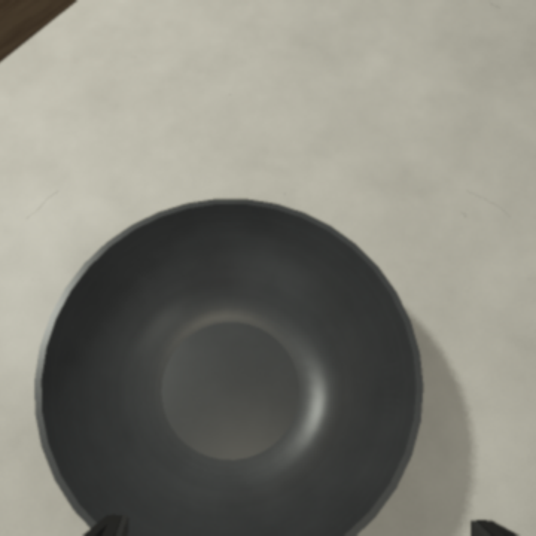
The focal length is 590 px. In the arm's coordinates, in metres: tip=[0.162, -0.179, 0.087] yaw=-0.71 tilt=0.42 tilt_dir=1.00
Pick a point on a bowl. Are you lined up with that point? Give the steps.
Bowl: at (230, 377)
Going straight down, the gripper lands at: (279, 524)
Gap right in the picture: about -0.023 m
Gap up in the picture: about 0.068 m
Picture right, in the arm's axes = (cos(yaw), sin(yaw)) = (cos(-0.71), sin(-0.71)) = (0.758, -0.652)
Picture up, in the arm's axes = (-sin(yaw), cos(yaw)) = (0.652, 0.758)
Move = gap right * picture right + gap up * picture up = -0.023 * (0.758, -0.652) + 0.068 * (0.652, 0.758) = (0.027, 0.067) m
Target = tip + move = (0.162, -0.179) + (0.027, 0.067) = (0.189, -0.112) m
Distance to move = sqrt(0.027^2 + 0.067^2) = 0.072 m
Lined up (within 0.02 m)? 0.072 >= 0.02, so no
